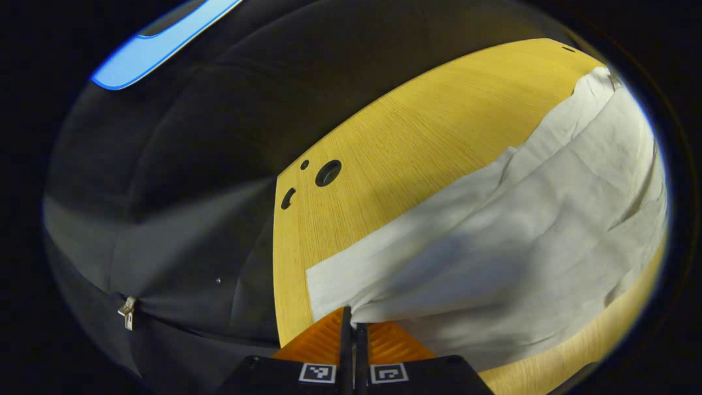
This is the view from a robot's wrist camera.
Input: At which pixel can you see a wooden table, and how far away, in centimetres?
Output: column 407, row 133, 28.1 cm
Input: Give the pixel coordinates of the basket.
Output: This photo doesn't show any basket.
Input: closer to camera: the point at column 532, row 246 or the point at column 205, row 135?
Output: The point at column 532, row 246
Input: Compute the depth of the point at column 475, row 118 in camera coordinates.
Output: 21.7 cm
